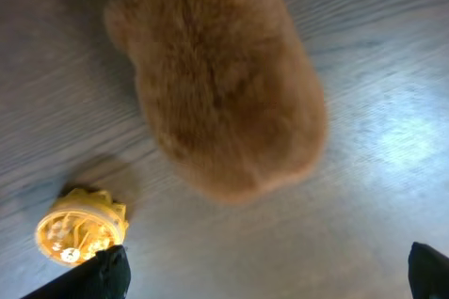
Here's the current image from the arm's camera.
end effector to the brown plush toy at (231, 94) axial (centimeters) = 4
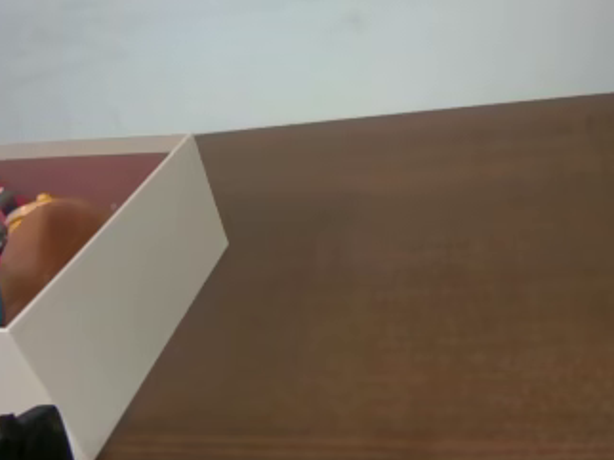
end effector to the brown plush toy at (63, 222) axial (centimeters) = 24
